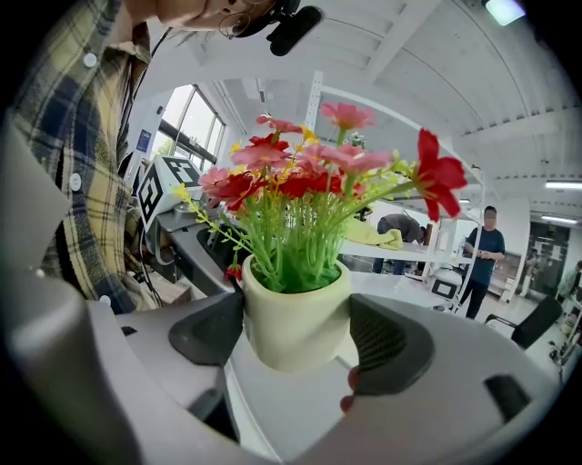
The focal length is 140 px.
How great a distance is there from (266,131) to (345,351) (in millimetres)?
8396

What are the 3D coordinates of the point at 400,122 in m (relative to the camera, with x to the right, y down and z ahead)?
(0.686, -0.697, 0.605)

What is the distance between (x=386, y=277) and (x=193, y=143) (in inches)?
247.94

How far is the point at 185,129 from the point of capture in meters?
3.191

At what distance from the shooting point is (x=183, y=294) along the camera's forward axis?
1157 mm

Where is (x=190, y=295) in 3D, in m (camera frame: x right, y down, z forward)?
(-1.185, 0.748, 1.282)

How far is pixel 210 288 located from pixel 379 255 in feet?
2.622

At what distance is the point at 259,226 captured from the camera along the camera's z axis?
3.21 inches

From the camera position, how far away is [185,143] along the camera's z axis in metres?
3.418

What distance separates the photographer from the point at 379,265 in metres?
2.004

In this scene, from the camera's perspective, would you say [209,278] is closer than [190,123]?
Yes

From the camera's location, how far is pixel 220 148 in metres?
5.477

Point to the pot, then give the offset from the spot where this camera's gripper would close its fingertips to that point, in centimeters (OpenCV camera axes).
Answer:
(296, 313), offset (0.8, -0.9, -4.0)

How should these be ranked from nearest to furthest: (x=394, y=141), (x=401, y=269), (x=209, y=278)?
(x=209, y=278), (x=394, y=141), (x=401, y=269)

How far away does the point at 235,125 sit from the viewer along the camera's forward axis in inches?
220.02

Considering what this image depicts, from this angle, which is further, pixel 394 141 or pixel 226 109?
pixel 226 109

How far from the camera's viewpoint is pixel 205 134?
4372mm

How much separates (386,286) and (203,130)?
6959 millimetres
